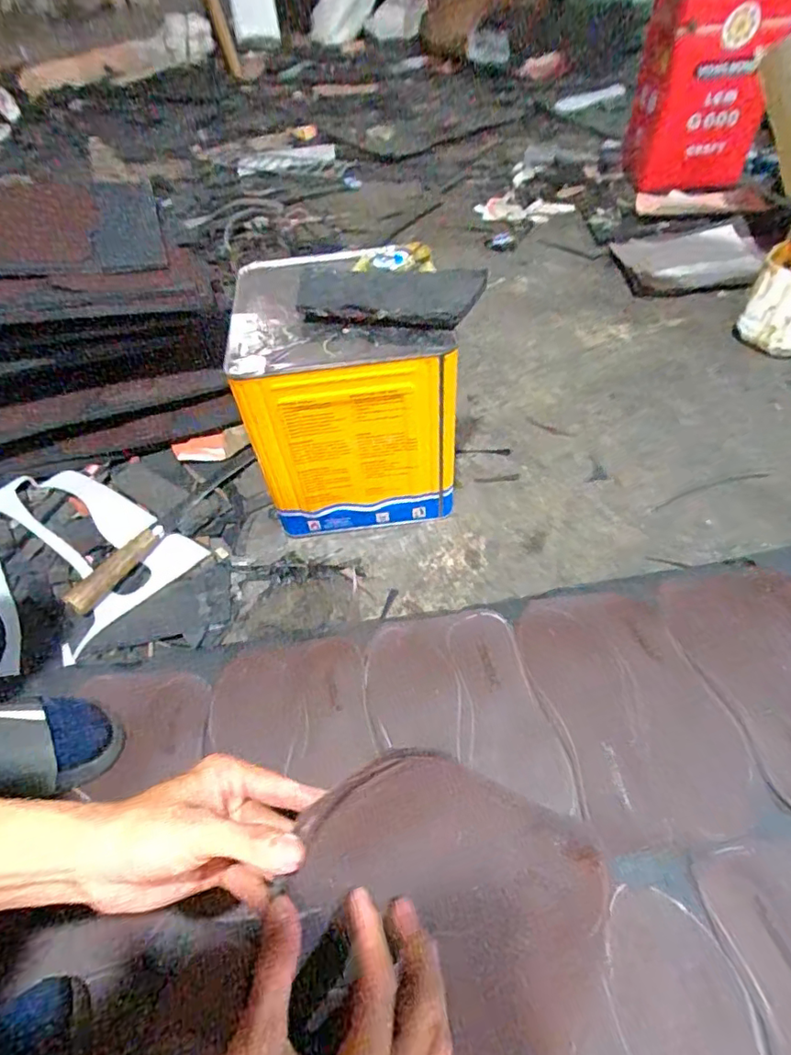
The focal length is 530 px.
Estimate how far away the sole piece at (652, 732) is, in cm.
53.5
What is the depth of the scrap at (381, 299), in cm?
56.4
